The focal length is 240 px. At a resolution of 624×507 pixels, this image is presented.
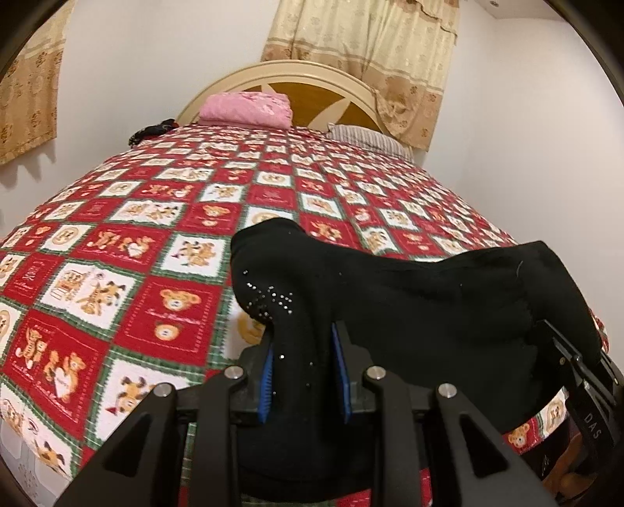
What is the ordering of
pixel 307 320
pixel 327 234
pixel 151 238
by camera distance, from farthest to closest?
pixel 327 234
pixel 151 238
pixel 307 320

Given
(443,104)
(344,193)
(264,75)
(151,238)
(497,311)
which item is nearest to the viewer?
(497,311)

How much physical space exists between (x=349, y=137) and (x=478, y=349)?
1.55 m

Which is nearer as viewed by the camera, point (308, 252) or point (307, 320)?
point (307, 320)

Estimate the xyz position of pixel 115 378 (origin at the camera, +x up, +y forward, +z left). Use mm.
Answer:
(-92, 133, 155)

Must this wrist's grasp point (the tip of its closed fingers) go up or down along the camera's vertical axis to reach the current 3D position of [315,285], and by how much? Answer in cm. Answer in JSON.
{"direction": "up", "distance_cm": 2.4}

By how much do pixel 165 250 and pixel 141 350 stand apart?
5.89 inches

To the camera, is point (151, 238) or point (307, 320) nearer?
point (307, 320)

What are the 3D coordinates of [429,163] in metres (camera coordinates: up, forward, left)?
(0.914, 1.788, -1.112)

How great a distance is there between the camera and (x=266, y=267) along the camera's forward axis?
5.37 inches

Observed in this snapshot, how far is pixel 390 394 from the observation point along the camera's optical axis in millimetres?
67

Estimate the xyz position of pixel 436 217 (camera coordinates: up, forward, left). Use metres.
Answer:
(0.134, 0.582, -0.366)

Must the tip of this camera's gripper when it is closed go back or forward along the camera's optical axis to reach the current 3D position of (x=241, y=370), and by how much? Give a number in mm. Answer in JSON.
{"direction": "back", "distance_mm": 52}

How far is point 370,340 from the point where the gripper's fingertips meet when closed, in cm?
4.0

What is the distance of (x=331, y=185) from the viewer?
562 millimetres

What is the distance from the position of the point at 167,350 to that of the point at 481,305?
10.30 inches

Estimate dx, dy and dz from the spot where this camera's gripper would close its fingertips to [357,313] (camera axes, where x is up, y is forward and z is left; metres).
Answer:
(0.007, 0.007, -0.032)

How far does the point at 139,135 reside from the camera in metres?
1.13

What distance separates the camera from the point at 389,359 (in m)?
0.13

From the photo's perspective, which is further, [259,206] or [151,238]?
[259,206]

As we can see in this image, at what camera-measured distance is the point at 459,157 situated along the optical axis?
1726mm

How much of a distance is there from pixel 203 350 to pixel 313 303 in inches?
4.61

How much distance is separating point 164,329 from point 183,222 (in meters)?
0.20

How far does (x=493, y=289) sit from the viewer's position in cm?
15.7

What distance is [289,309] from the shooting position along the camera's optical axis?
12.1 cm

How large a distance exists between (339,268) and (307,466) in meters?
0.12

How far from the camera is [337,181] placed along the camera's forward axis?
24.36 inches
